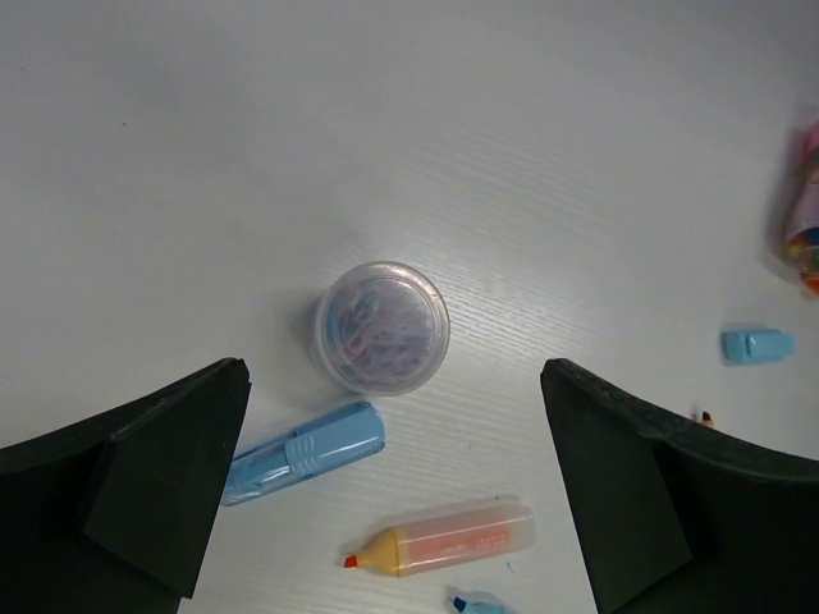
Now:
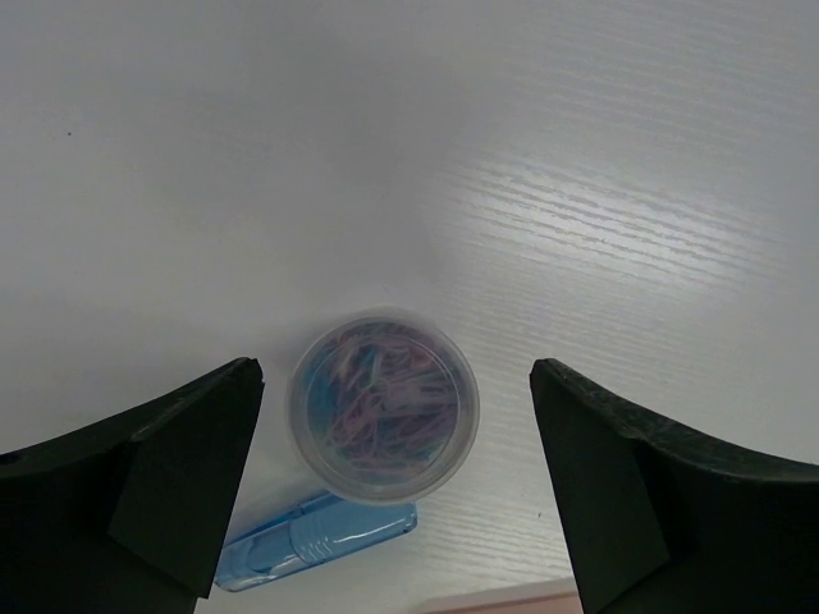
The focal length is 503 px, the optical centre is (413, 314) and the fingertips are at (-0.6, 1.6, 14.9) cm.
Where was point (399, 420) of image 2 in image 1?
[386, 348]
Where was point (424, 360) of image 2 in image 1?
[406, 306]
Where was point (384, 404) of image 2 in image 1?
[377, 336]
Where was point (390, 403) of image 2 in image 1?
[381, 335]
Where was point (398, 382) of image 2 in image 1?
[387, 321]
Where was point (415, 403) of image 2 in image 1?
[397, 336]
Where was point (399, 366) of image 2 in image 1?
[389, 309]
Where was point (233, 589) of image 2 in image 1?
[233, 501]
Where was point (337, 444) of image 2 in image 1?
[344, 359]
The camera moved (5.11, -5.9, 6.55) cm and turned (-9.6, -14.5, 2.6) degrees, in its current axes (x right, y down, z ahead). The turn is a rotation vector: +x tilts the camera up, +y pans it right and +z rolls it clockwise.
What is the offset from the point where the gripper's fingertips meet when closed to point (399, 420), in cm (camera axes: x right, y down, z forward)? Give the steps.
Same point in image 1: (386, 348)
Lens distortion: small
Without the rotation = (386, 348) rotated by (9.6, 14.5, -2.6) degrees = (515, 261)
Parallax in y = 261 − 420 = -159 px
Pixels from centre = 261 − 314 = -53 px
Depth = (focal length × move down − pixels from centre × move ahead) ÷ parallax = (503 × (-5.9) − (-53) × 6.55) ÷ (-159) = (-2967.7 − (-347.15)) ÷ (-159) = -2620.55 ÷ (-159) = 16.5 cm
Right of the camera = (x − centre x) × depth ÷ focal length = (399 − 413) × 16.5 ÷ 503 = -0.5 cm
Down from the camera = (y − centre y) × depth ÷ focal length = (420 − 314) × 16.5 ÷ 503 = 3.5 cm
Offset = (right, down, depth) − fingertips = (-0.5, 3.5, 16.5) − (-0.6, 1.6, 14.9) = (0.1, 1.9, 1.6) cm
Between the fingers? no
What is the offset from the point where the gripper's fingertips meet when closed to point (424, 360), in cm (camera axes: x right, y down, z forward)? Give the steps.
Same point in image 1: (406, 306)
Lens distortion: small
Without the rotation = (406, 306) rotated by (9.6, 14.5, -2.6) degrees = (535, 216)
Parallax in y = 216 − 360 = -144 px
Pixels from centre = 216 − 314 = -98 px
Depth = (focal length × move down − pixels from centre × move ahead) ÷ parallax = (503 × (-5.9) − (-98) × 6.55) ÷ (-144) = (-2967.7 − (-641.9)) ÷ (-144) = -2325.8 ÷ (-144) = 16.2 cm
Right of the camera = (x − centre x) × depth ÷ focal length = (424 − 413) × 16.2 ÷ 503 = 0.4 cm
Down from the camera = (y − centre y) × depth ÷ focal length = (360 − 314) × 16.2 ÷ 503 = 1.5 cm
Offset = (right, down, depth) − fingertips = (0.4, 1.5, 16.2) − (-0.6, 1.6, 14.9) = (1.0, -0.1, 1.3) cm
Between the fingers? maybe
